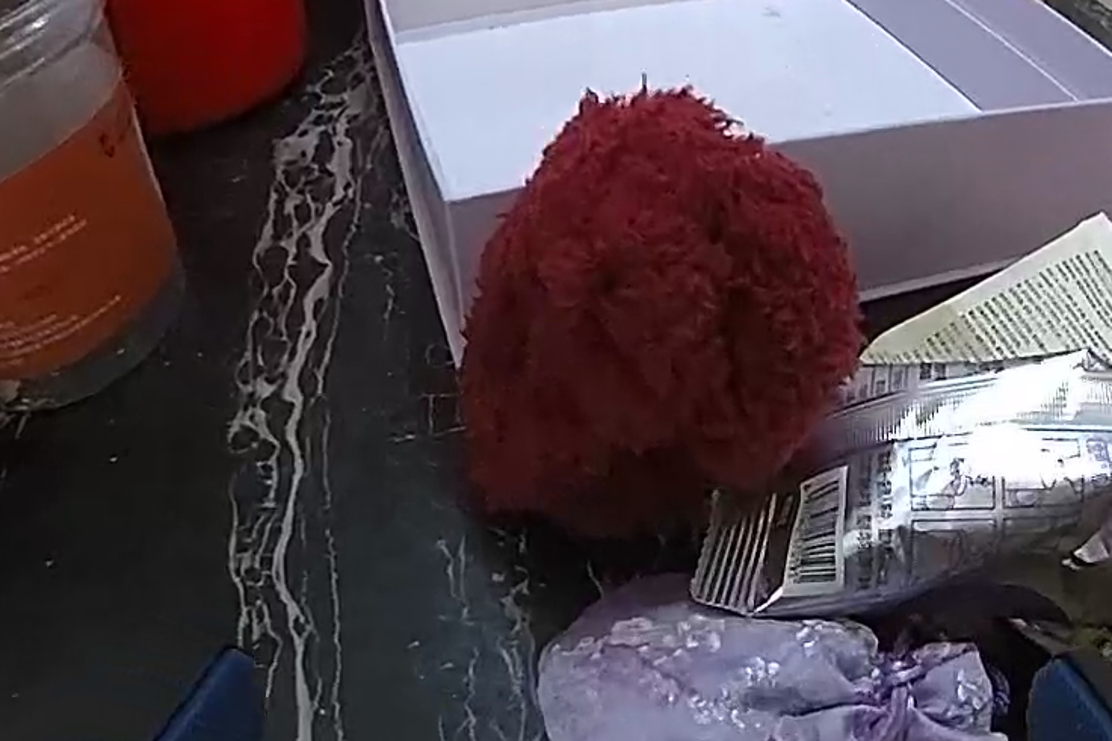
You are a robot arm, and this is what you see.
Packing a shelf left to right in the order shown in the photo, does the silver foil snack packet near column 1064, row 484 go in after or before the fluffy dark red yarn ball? After.
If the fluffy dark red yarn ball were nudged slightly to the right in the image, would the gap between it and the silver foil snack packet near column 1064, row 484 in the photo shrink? Yes.
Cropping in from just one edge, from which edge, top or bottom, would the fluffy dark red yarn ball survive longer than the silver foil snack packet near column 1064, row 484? Bottom.
